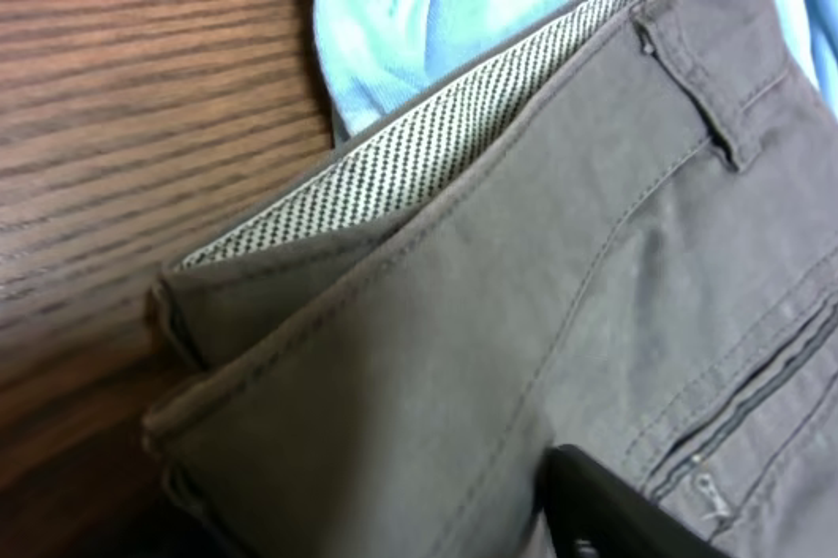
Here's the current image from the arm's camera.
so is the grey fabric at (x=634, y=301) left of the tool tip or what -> no
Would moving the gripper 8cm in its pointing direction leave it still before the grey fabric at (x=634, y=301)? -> no
